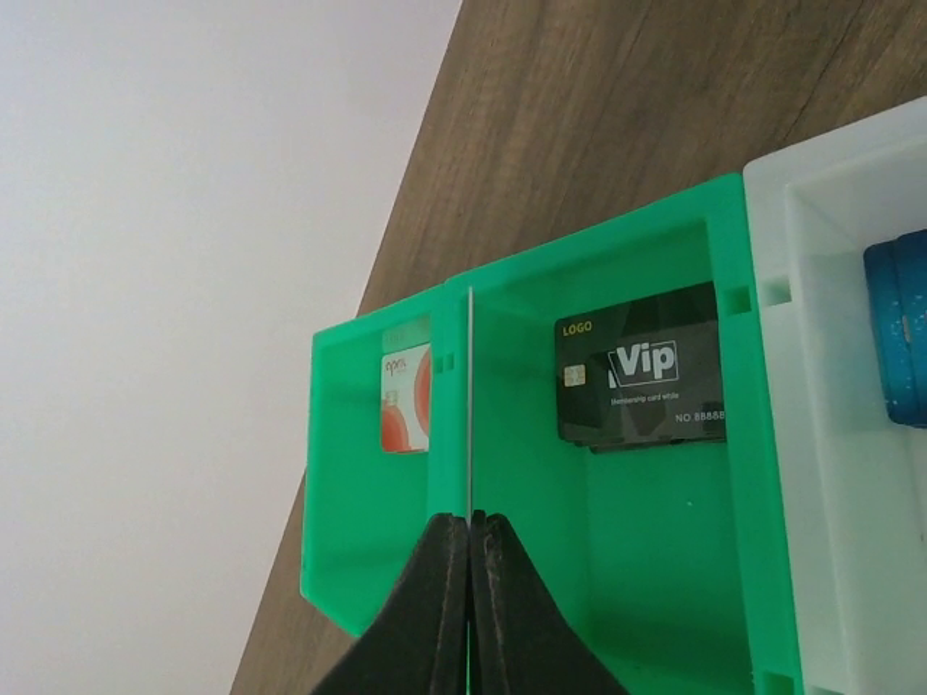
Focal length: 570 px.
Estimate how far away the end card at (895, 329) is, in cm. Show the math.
Actual span ≈ 5.2 cm
Opposite edges: (895, 239), (895, 422)
Span in pixels = 422 − 239 = 183 px
Distance from the camera = focal length × actual span / span in pixels = 570 × 5.2 / 183 = 16.2 cm
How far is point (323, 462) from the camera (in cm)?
30.4
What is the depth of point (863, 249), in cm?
16.7
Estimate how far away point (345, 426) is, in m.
0.315
